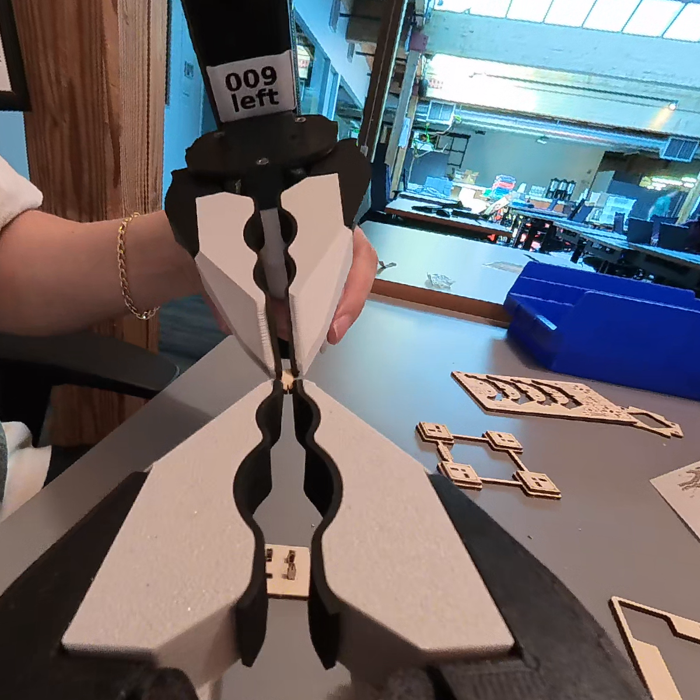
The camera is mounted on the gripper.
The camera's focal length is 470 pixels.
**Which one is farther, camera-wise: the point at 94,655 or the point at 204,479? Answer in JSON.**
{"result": "point at 204,479"}

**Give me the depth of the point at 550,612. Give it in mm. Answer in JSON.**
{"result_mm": 67}

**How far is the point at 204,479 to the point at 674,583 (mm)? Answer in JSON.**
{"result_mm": 314}

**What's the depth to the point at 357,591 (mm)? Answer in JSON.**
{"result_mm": 67}

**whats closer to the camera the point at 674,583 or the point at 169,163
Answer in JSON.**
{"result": "point at 674,583"}

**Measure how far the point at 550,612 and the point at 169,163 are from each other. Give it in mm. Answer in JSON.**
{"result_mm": 5083}

